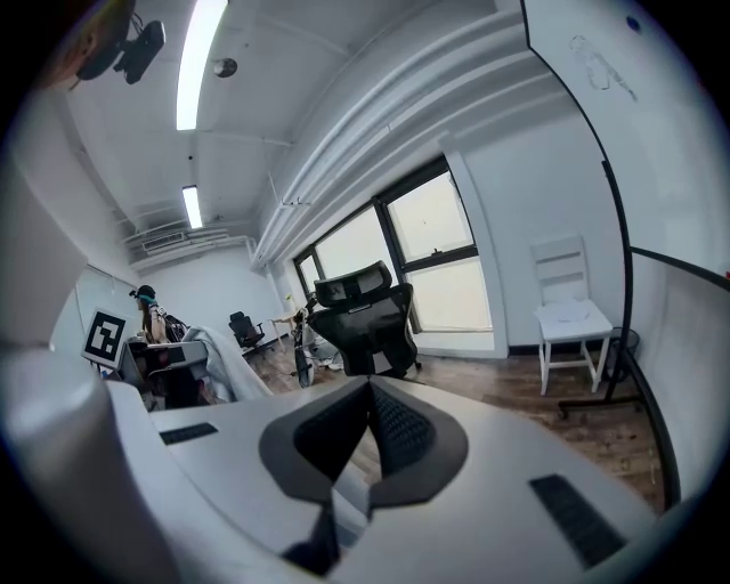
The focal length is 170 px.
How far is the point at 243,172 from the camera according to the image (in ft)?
7.31

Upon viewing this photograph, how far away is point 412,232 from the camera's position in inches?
68.06

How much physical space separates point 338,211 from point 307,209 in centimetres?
45.2

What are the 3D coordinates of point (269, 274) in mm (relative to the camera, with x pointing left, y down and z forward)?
(2407, -440, 3888)

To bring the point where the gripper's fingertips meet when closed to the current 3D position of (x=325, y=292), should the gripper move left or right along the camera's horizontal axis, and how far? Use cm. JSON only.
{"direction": "left", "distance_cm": 17.0}

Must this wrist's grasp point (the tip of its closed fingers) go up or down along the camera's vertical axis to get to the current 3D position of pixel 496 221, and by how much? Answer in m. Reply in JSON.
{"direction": "up", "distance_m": 0.527}

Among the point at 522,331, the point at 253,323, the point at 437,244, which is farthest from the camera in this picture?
the point at 253,323

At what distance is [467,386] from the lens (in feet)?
3.47

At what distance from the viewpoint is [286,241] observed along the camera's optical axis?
3015 millimetres

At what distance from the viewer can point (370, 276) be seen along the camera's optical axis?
2.247ft

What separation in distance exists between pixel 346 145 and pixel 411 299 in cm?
131.3

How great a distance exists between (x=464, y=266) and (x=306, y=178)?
1.69 meters

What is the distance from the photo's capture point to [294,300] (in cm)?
357.0

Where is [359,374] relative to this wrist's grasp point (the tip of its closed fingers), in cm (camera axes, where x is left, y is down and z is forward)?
(4.2, 45.8, 89.7)

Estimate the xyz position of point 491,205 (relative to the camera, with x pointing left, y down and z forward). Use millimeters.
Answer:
(-831, -583, 943)

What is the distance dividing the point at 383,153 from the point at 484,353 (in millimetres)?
1956

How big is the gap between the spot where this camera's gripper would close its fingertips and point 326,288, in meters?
0.61

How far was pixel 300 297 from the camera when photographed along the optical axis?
3.69 metres

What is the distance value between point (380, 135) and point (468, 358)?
2.02 m

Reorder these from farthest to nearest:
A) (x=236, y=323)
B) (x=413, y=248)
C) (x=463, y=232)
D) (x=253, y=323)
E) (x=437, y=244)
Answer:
1. (x=253, y=323)
2. (x=236, y=323)
3. (x=413, y=248)
4. (x=437, y=244)
5. (x=463, y=232)

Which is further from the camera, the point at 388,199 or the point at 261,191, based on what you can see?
the point at 261,191

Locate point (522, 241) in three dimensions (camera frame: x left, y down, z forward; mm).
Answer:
(-1011, -332, 872)

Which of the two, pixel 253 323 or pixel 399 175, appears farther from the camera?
pixel 253 323

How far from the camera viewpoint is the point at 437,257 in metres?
1.58

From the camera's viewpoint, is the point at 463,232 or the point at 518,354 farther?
the point at 463,232

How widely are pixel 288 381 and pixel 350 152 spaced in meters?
2.57

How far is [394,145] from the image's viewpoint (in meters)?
1.22
